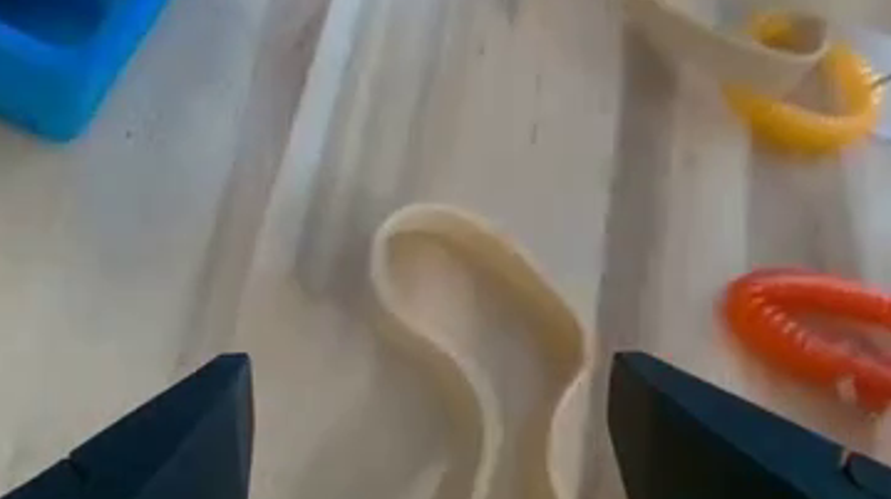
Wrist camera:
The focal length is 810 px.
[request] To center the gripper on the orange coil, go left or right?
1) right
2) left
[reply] 1
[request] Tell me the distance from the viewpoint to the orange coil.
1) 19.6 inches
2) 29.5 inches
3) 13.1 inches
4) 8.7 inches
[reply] 4
